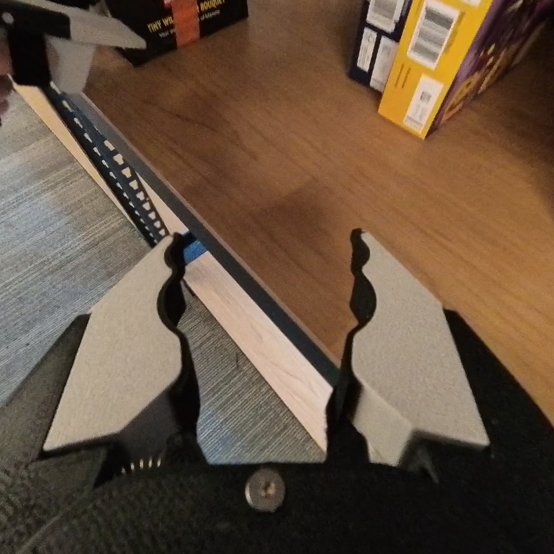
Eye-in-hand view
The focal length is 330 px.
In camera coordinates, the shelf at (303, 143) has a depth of 9.6 inches.
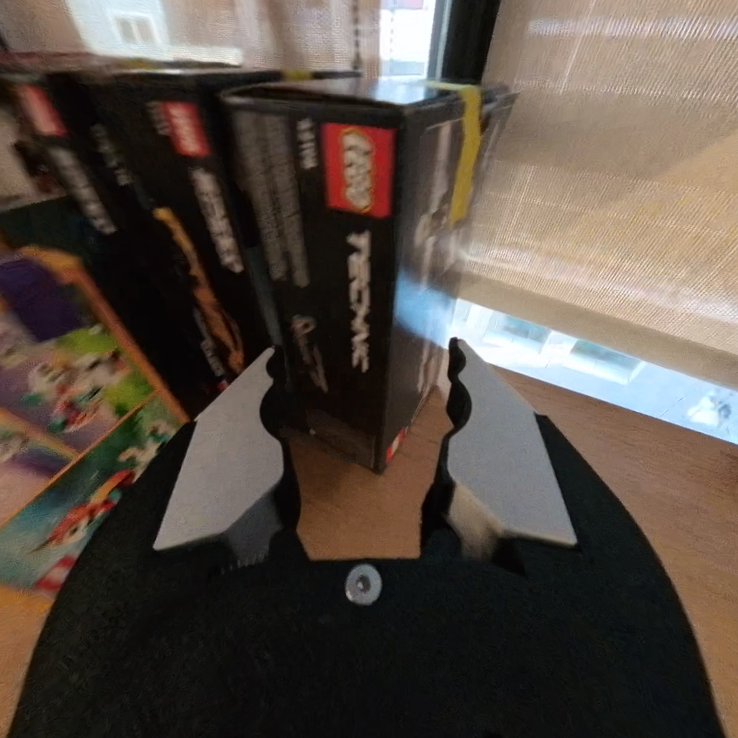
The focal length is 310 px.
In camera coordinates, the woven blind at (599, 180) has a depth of 12.9 inches.
